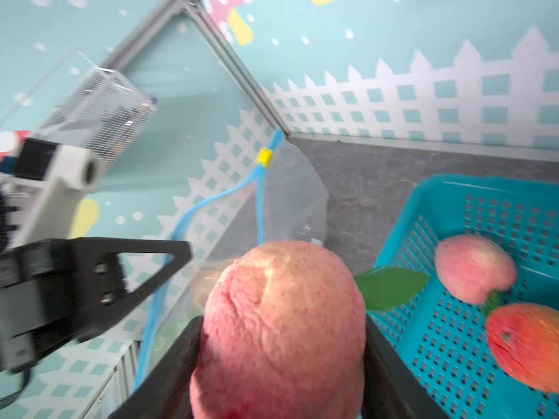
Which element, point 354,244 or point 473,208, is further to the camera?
point 354,244

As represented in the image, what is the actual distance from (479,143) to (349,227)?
0.859ft

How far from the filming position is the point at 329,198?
514 mm

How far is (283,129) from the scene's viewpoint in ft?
2.517

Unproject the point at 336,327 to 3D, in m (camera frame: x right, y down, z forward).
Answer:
(0.017, 0.033, 0.071)

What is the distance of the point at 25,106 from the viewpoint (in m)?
0.431

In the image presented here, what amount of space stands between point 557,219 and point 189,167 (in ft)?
2.206

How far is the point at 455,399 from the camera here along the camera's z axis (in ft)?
0.855

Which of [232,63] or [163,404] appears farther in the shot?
[232,63]

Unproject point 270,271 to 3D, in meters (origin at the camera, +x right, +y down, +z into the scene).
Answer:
(-0.003, 0.019, 0.078)

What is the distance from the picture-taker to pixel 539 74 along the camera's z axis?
0.289 metres

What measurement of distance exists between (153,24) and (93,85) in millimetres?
179

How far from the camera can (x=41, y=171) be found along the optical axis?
0.180m

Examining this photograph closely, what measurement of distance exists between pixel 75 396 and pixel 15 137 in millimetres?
596

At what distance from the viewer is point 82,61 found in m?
0.460

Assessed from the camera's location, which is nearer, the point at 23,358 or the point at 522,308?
the point at 23,358

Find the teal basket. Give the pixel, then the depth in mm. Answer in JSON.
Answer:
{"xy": [421, 196], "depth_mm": 289}

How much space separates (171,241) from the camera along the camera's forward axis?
20.2 centimetres
